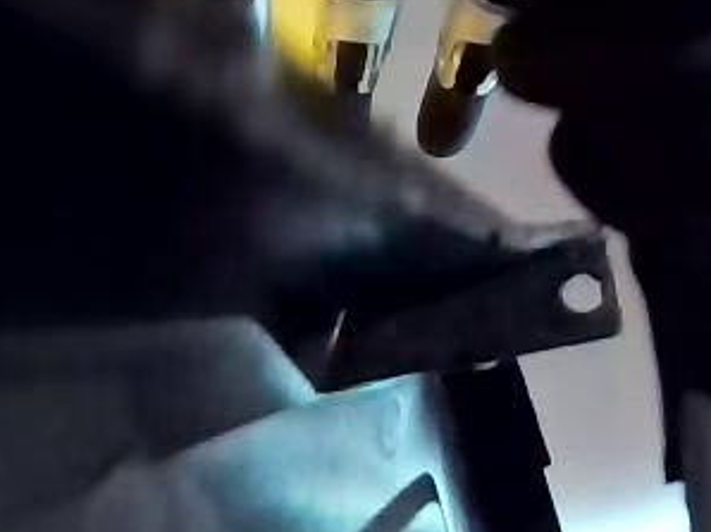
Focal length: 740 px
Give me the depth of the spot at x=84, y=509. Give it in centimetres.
7.6cm
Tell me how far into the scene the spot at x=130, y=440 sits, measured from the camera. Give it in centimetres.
8.4cm
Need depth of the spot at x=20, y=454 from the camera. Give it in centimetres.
7.1cm
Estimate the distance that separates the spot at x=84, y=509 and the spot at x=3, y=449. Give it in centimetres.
1.2cm
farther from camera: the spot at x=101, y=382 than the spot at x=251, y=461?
no
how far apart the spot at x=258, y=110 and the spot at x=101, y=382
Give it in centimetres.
3.9cm
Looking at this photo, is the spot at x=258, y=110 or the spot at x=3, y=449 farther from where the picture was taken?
the spot at x=258, y=110
